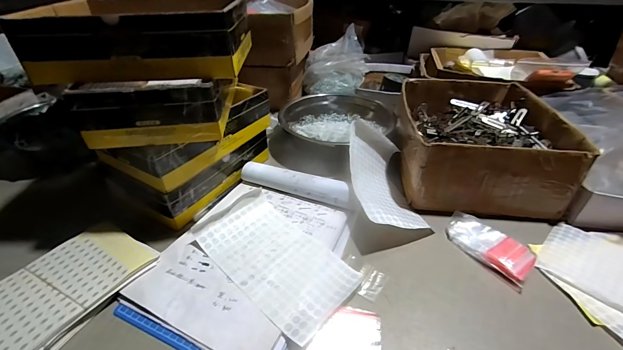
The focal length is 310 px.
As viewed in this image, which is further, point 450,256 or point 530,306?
point 450,256

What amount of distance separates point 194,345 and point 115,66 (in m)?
0.330

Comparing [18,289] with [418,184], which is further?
[418,184]

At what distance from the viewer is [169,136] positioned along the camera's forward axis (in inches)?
15.45

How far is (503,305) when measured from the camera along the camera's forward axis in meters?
0.382

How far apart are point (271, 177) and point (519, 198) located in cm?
40.7

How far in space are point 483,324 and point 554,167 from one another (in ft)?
0.874

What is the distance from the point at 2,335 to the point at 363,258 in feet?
1.369

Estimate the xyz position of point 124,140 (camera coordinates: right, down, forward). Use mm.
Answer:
(-237, -44, 391)

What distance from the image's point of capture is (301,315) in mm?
364

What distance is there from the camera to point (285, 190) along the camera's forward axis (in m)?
0.539

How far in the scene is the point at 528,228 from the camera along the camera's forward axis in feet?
1.620

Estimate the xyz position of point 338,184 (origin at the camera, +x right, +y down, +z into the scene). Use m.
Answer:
(0.045, 0.015, 0.513)

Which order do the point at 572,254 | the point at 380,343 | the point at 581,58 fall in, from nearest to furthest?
the point at 380,343
the point at 572,254
the point at 581,58

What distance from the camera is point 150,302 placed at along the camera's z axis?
373 mm

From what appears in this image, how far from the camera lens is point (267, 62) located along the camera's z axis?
2.511ft

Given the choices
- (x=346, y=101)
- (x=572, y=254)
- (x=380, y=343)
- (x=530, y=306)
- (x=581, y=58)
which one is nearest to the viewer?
(x=380, y=343)

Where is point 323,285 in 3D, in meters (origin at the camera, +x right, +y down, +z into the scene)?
(0.015, 0.142, 0.395)

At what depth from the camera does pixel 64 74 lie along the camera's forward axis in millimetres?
369

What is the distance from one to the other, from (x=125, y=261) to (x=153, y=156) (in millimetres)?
143

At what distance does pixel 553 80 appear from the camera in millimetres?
677

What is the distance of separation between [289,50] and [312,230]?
461 millimetres

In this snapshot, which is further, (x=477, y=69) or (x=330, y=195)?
(x=477, y=69)
